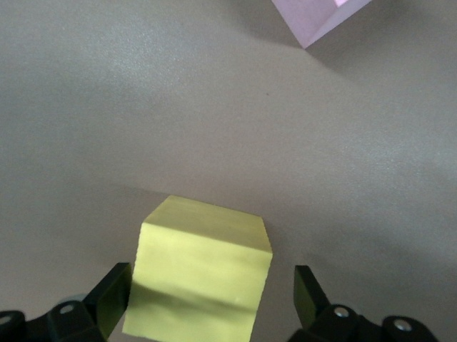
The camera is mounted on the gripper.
sideways move needed to align with the yellow block at (202, 263)? Reply in plain English.
Answer: For the yellow block at (202, 263): 3 mm left.
Need to align with the pink block at (310, 18): what's my horizontal and vertical correction? Reply in plain English.
Answer: Adjust 51 mm right and 143 mm up.
How far up or down in the gripper frame must the TCP shift to be aligned with the yellow block at (202, 263)? Reply in plain English.
Answer: About 22 mm up.
